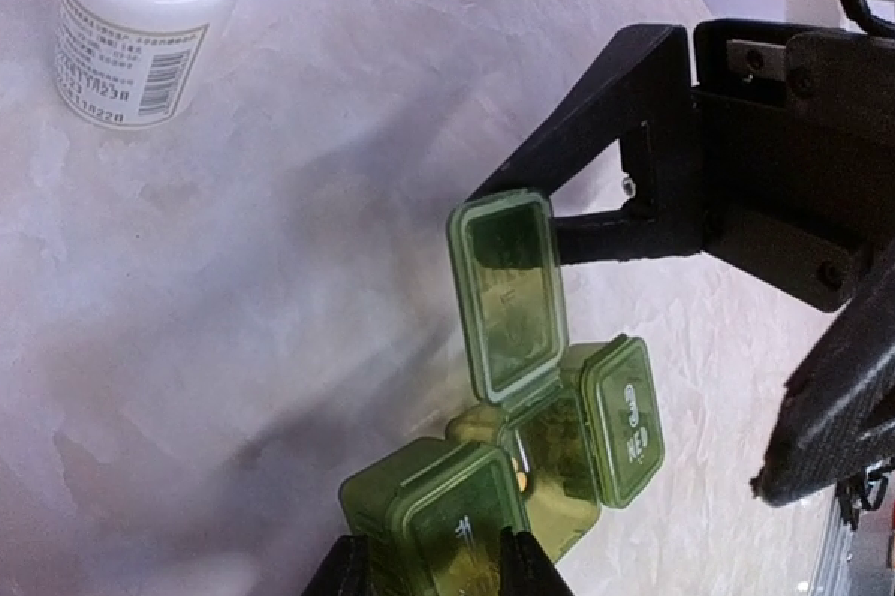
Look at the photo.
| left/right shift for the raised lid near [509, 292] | 0.015 m right |
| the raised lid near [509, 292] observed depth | 0.104 m |
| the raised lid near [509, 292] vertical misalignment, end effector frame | 0.041 m up |
